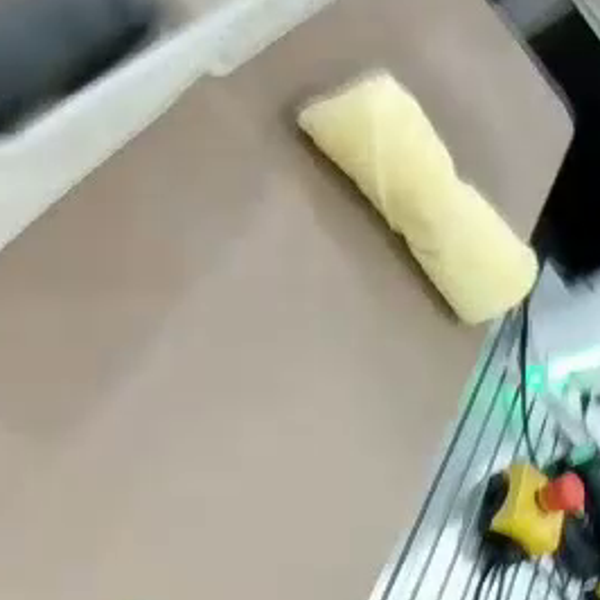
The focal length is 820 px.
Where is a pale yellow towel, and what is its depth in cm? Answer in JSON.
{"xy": [373, 129], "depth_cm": 58.5}
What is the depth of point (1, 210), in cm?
32.2
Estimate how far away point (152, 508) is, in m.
0.42
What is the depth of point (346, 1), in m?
0.74
